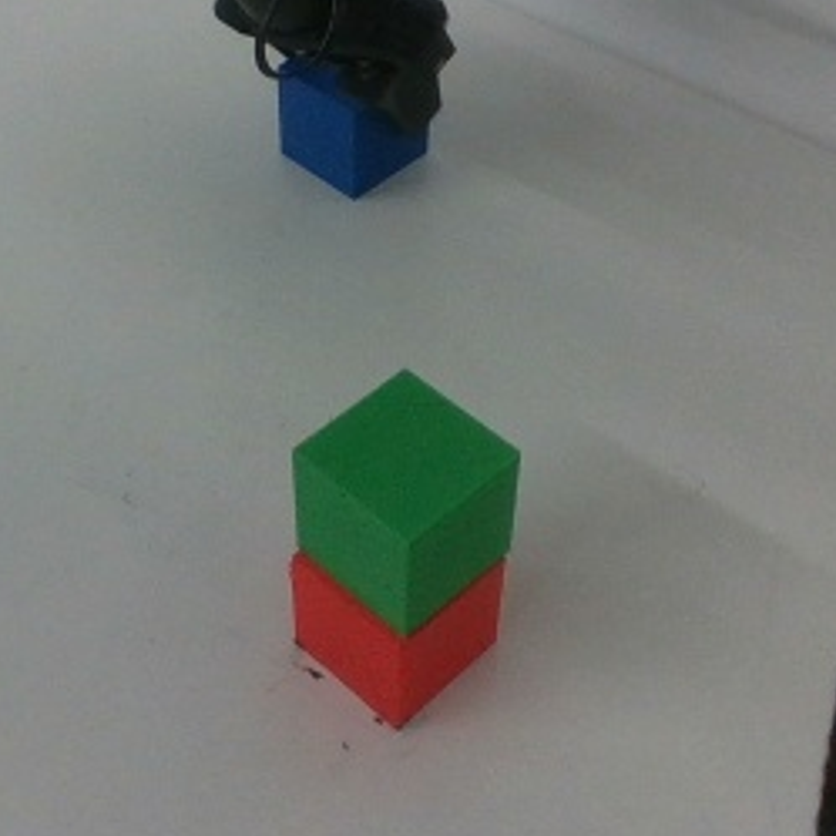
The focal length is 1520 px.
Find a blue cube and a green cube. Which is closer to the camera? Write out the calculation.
Blue cube: pixel (344, 139), depth ≈ 66.6 cm
Green cube: pixel (404, 465), depth ≈ 45.4 cm
Comparison: 45.4 < 66.6
Answer: green cube
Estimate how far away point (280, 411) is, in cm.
60.3
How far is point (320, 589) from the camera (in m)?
0.49
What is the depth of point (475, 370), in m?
0.62
